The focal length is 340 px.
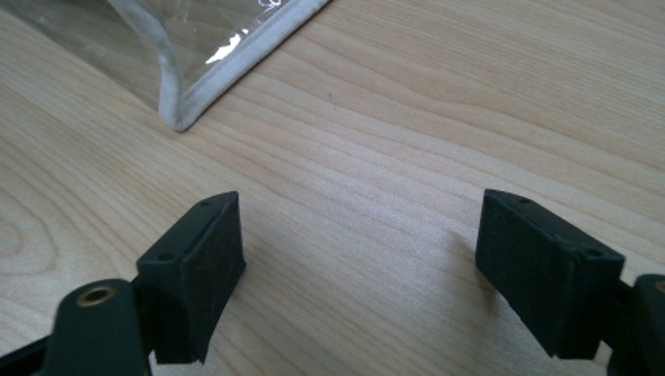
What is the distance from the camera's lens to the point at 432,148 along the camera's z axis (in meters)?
0.13

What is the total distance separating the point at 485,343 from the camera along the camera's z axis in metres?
0.09

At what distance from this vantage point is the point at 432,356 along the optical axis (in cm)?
9.2

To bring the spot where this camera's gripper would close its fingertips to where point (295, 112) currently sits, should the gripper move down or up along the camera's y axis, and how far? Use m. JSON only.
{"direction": "up", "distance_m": 0.036}

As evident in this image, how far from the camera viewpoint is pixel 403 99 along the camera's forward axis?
0.451ft

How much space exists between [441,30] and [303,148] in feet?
0.30

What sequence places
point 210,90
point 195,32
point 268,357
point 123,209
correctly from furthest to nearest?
1. point 195,32
2. point 210,90
3. point 123,209
4. point 268,357

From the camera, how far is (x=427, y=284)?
10.1 centimetres

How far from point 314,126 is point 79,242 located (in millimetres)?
87

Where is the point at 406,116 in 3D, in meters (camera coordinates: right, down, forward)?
(0.029, -0.028, 0.133)

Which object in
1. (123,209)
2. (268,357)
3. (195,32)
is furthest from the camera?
(195,32)

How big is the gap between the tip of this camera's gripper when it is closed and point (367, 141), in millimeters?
28

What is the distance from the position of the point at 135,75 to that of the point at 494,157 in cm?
14.8

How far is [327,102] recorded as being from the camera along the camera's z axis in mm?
137

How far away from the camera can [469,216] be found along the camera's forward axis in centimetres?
11.2

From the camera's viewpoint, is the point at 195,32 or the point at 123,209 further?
the point at 195,32

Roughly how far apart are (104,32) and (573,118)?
0.21m

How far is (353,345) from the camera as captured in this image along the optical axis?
9.3 centimetres

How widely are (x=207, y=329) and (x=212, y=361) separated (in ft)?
0.10

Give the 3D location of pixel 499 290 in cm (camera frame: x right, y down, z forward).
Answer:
(4.0, 2.4, 8.0)

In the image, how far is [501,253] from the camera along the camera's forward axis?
0.08 meters

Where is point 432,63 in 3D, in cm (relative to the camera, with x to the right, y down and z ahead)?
(4.4, -5.4, 14.8)

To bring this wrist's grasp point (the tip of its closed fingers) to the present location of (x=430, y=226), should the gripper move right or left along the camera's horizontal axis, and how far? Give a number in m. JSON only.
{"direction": "right", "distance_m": 0.023}

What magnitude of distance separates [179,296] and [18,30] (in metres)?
0.18

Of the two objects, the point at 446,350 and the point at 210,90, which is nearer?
the point at 446,350

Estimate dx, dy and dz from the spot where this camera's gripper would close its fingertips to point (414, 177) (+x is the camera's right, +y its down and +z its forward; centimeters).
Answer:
(2.0, -1.0, 0.7)

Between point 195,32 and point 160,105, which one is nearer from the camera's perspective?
point 160,105
